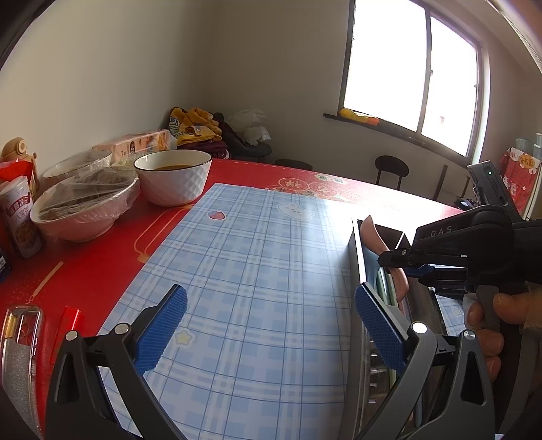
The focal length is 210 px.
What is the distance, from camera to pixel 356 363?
0.119m

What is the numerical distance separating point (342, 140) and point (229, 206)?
1109mm

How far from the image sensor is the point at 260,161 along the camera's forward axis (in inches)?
43.59

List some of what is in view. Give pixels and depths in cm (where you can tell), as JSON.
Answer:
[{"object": "film-covered bowl", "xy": [84, 210]}, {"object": "blue plaid mat", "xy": [257, 257], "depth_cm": 25.3}]

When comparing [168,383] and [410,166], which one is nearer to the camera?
[168,383]

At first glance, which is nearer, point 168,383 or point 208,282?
point 168,383

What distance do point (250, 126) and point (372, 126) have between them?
76.9 centimetres

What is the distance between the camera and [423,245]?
0.444 ft

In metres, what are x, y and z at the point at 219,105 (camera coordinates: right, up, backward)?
(-0.316, 0.752, -1.132)

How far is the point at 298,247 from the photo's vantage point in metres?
0.279

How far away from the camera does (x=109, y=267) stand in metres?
0.194

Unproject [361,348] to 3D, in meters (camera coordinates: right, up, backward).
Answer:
(0.066, -0.088, -0.120)

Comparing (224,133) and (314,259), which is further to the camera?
(224,133)

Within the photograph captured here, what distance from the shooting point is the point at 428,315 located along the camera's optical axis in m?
0.154

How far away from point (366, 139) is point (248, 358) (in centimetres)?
137.4

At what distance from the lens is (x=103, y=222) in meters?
0.218

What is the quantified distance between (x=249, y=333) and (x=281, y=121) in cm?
124.5

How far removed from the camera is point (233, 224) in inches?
12.24
